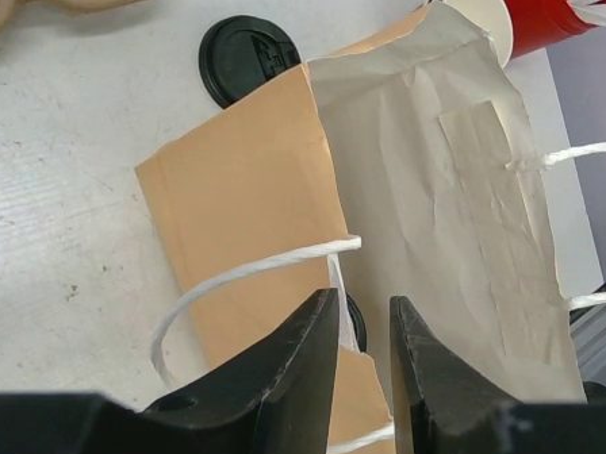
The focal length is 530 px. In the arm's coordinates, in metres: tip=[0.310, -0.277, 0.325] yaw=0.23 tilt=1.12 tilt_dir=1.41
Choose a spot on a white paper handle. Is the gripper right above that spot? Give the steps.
White paper handle: pixel (591, 147)
Where the gripper would land: (122, 296)
Error right in the picture ≈ 0.153 m
Error up in the picture ≈ 0.076 m
Picture right, in the arm's axes = (cos(yaw), sin(yaw)) = (cos(0.23), sin(0.23)) = (0.974, 0.228)
Picture up, in the arm's axes = (-sin(yaw), cos(yaw)) = (-0.228, 0.974)
Move = error right × picture right + error up × picture up = 0.153 × (0.974, 0.228) + 0.076 × (-0.228, 0.974) = (0.132, 0.109) m
New position = tip + move = (0.310, -0.277) + (0.132, 0.109) = (0.442, -0.168) m
Distance to move = √(0.132² + 0.109²) = 0.171 m
Lined up (within 0.02 m)? 0.171 ≥ 0.02, so no
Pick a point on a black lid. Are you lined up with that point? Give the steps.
Black lid: pixel (245, 50)
Where the gripper would land: (122, 296)
Error right in the picture ≈ 0.080 m
Error up in the picture ≈ 0.204 m
Picture right, in the arm's axes = (cos(yaw), sin(yaw)) = (cos(0.23), sin(0.23)) = (0.974, 0.228)
Picture up, in the arm's axes = (-sin(yaw), cos(yaw)) = (-0.228, 0.974)
Move = error right × picture right + error up × picture up = 0.080 × (0.974, 0.228) + 0.204 × (-0.228, 0.974) = (0.031, 0.217) m
New position = tip + move = (0.310, -0.277) + (0.031, 0.217) = (0.341, -0.060) m
Distance to move = √(0.031² + 0.217²) = 0.219 m
Lined up (within 0.02 m)? 0.219 ≥ 0.02, so no
